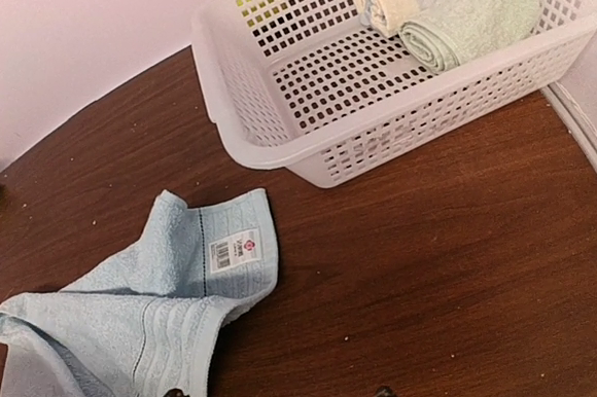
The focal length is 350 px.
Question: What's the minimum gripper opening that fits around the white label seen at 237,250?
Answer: Side to side, the width of the white label seen at 237,250 is about 2.8 cm.

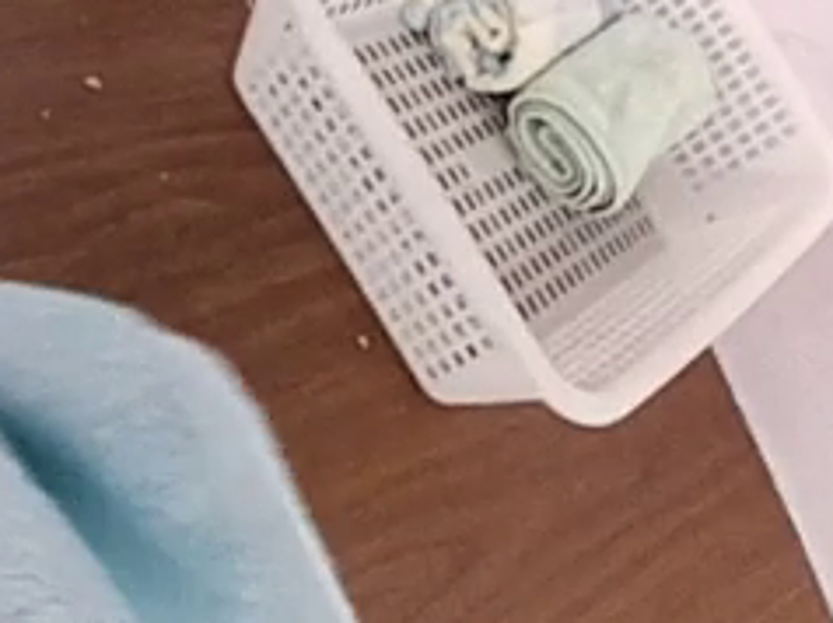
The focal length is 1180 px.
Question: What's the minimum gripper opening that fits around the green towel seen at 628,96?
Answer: Side to side, the width of the green towel seen at 628,96 is about 7.5 cm.

